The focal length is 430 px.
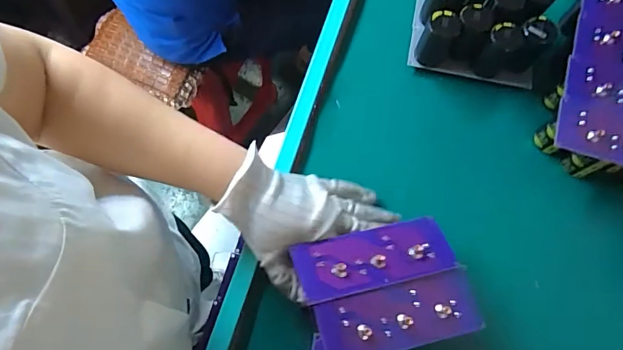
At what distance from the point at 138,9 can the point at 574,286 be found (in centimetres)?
84.5

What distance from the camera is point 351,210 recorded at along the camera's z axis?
0.413 m

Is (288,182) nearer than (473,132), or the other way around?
(288,182)

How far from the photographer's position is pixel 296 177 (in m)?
0.408

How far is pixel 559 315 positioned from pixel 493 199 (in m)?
0.144

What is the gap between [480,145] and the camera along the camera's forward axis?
53.3cm

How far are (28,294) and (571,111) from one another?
484 mm

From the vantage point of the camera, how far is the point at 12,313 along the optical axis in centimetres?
16.4

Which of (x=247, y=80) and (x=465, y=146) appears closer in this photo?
(x=465, y=146)

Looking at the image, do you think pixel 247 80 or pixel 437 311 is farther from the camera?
pixel 247 80

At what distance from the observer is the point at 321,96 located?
20.38 inches

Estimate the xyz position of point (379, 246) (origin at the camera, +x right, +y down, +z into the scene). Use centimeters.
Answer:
(5.8, 6.3, 38.2)

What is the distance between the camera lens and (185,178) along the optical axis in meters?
0.376

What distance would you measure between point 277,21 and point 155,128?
2.436 ft

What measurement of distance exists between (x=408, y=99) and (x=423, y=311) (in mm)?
271

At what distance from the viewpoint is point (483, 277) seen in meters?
0.527

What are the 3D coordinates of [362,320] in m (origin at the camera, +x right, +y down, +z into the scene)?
(0.040, 0.118, 0.347)

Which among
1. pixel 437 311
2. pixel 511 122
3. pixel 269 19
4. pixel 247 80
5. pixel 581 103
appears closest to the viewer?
pixel 437 311

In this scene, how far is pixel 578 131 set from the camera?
44.7 centimetres

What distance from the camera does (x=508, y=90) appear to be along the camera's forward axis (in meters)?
0.514

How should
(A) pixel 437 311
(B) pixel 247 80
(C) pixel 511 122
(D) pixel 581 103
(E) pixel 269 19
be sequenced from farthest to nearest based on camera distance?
(B) pixel 247 80
(E) pixel 269 19
(C) pixel 511 122
(D) pixel 581 103
(A) pixel 437 311

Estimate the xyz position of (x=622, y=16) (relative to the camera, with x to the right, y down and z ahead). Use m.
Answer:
(0.333, -0.170, 0.502)

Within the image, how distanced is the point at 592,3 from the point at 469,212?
26.3 cm
